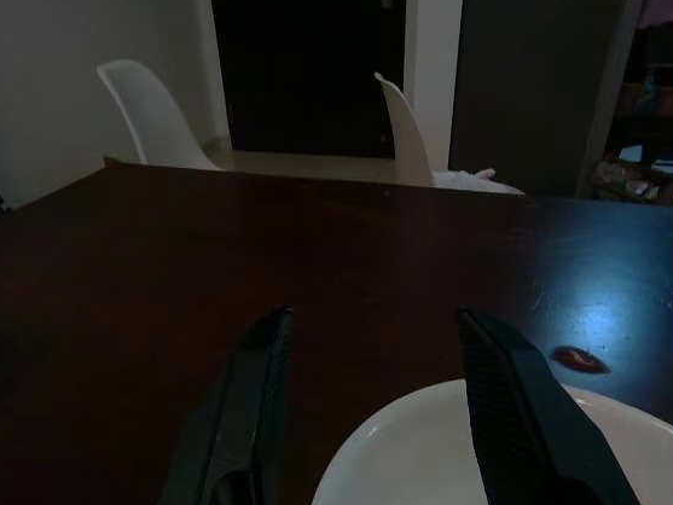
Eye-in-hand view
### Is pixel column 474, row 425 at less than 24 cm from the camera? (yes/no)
yes

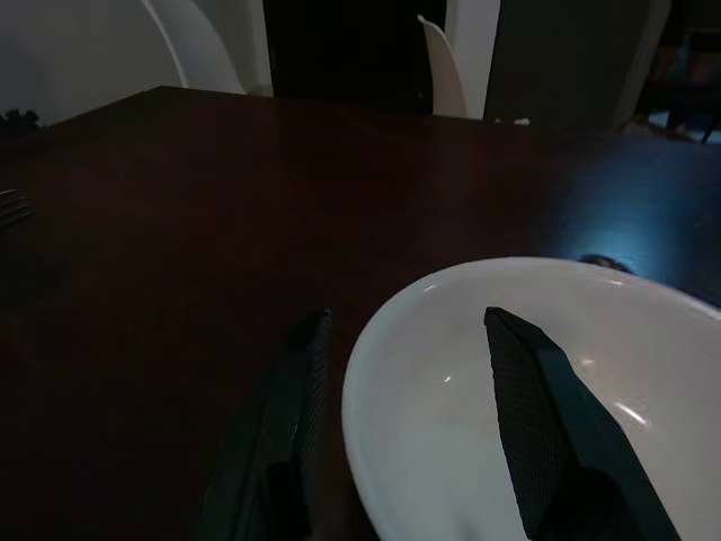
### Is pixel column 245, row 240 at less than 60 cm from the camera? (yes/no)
yes

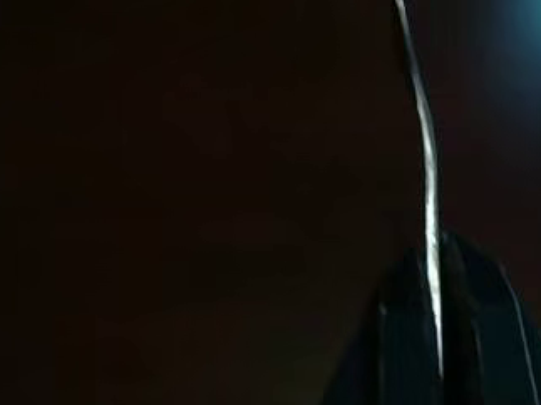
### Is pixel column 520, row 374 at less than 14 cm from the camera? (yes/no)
yes

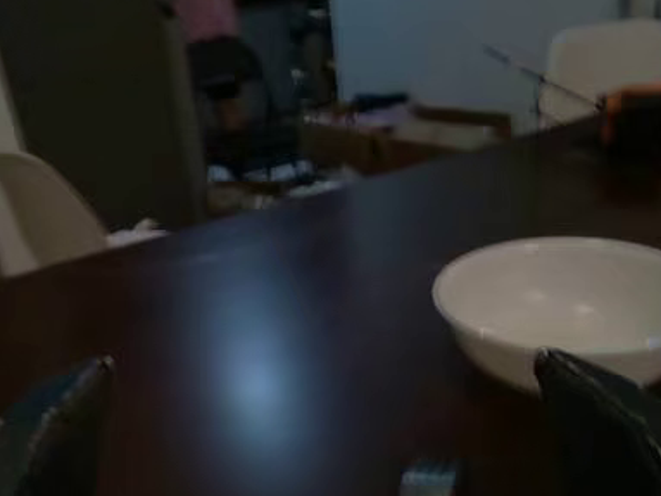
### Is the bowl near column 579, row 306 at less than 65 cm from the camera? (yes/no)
yes

